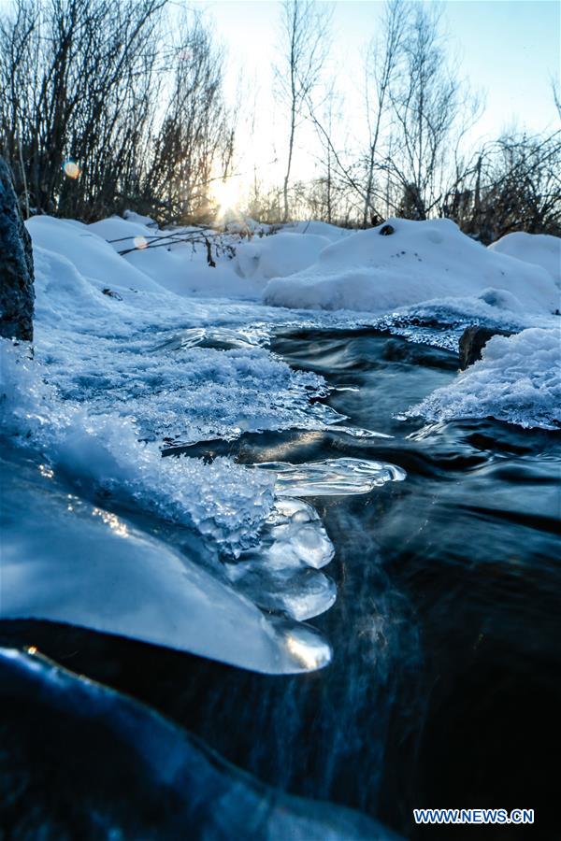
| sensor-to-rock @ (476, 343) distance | 42.7 in |
